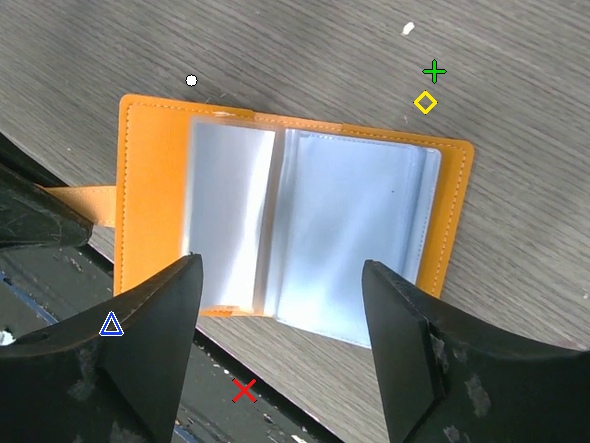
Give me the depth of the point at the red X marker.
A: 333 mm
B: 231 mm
B
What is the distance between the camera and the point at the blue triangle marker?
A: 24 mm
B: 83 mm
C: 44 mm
B
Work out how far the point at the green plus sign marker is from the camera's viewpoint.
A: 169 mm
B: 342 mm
A
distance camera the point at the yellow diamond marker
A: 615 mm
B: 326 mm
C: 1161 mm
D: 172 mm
D
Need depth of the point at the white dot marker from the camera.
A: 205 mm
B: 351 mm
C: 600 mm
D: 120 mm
A
